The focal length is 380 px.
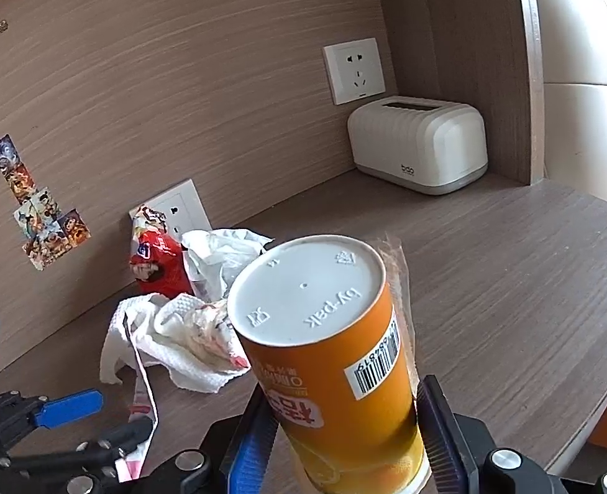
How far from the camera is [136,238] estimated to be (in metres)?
0.36

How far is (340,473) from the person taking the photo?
98 millimetres

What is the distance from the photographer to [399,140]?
416 mm

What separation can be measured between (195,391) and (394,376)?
22.6 centimetres

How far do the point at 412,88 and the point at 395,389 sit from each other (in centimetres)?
50.4

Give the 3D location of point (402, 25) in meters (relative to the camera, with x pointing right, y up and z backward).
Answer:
(0.124, 0.310, -0.451)

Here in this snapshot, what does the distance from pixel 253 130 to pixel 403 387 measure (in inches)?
16.47

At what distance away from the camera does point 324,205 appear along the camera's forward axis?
1.539ft

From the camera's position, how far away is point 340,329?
0.07 metres

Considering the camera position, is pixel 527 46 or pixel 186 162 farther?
pixel 186 162

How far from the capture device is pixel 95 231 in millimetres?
406

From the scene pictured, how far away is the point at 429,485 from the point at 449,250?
8.54 inches

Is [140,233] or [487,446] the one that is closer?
[487,446]

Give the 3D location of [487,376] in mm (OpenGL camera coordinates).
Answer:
(115, -80, -210)

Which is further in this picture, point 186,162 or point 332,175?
point 332,175

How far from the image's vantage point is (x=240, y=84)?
427 mm

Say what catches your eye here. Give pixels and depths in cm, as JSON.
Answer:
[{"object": "orange paper cup", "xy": [330, 372], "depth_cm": 7.4}, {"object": "tube", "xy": [141, 384], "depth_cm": 27.7}]

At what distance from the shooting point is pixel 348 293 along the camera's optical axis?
78 mm
